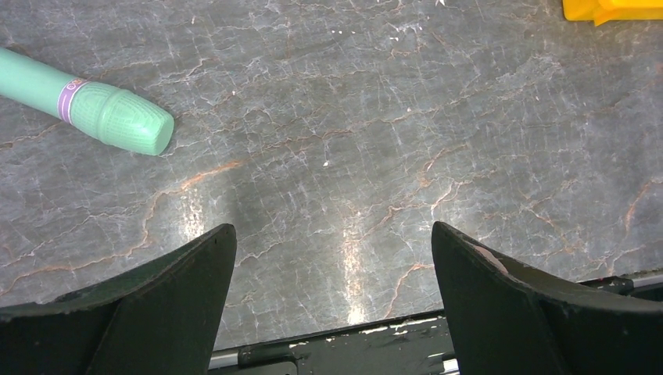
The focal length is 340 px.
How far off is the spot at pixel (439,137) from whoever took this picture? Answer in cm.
36.0 centimetres

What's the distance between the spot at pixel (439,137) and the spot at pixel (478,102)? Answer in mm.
64 millimetres

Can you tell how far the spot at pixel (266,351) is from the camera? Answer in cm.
31.0 centimetres

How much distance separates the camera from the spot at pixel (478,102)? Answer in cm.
37.3 centimetres

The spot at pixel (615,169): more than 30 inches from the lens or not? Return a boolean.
false

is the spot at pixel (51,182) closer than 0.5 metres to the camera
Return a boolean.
true

